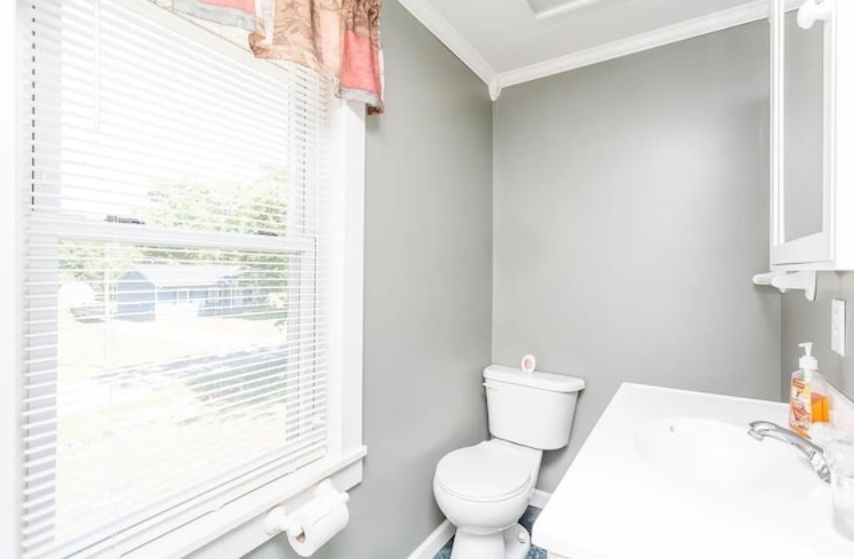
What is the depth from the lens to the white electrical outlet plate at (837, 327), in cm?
98.6
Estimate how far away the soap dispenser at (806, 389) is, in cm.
101.6
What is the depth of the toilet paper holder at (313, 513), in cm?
110.8
